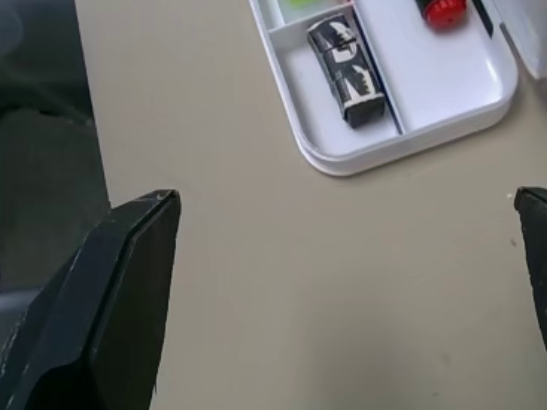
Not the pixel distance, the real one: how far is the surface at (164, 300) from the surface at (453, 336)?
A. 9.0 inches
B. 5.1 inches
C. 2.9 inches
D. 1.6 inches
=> B
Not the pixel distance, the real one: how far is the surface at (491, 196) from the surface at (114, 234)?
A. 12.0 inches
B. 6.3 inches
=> B
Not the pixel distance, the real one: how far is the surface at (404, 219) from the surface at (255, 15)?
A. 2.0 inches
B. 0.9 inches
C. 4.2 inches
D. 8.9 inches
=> C
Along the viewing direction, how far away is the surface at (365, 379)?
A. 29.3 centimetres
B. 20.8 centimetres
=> B
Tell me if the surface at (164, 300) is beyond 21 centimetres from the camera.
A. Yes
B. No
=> B
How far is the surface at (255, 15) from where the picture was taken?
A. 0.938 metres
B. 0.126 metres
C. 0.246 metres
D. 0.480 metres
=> C
